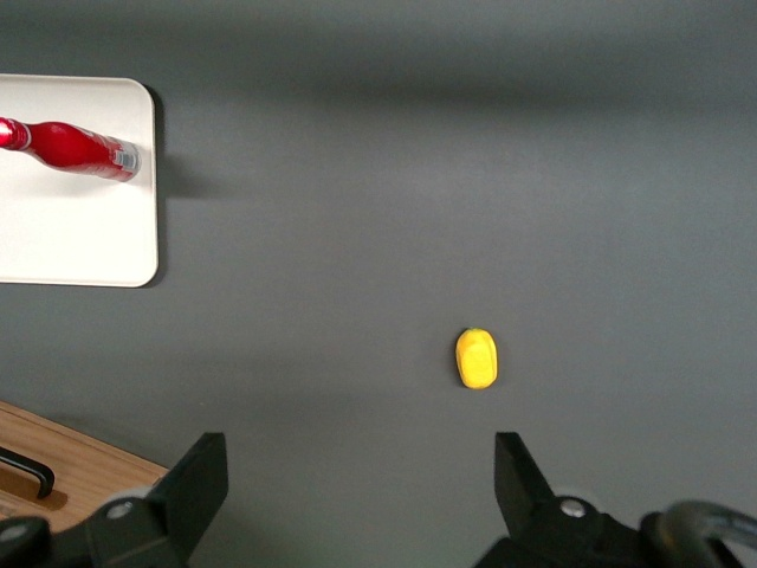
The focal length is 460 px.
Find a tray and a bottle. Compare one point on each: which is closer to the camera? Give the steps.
Tray: at (79, 230), depth ≈ 60.4 cm
Bottle: at (64, 147), depth ≈ 46.4 cm
Compare the depths: 46.4 < 60.4
Closer to the camera: bottle
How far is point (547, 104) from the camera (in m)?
0.579
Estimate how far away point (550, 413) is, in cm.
63.1
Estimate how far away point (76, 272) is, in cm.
61.1
